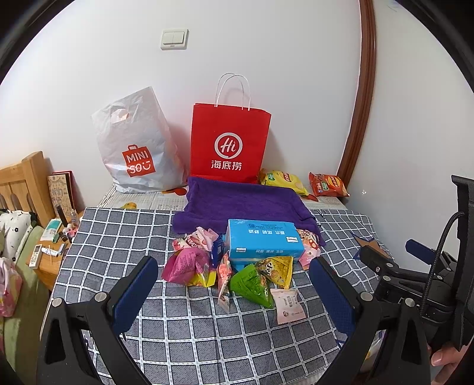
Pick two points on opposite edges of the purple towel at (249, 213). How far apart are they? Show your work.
True size: about 35.0 cm
Endpoints: (186, 204), (317, 223)
Size in the image = sqrt((317 - 186)^2 + (223 - 204)^2) = 132 px
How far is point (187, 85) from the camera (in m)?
0.503
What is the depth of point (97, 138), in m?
0.405
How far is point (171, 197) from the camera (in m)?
0.537
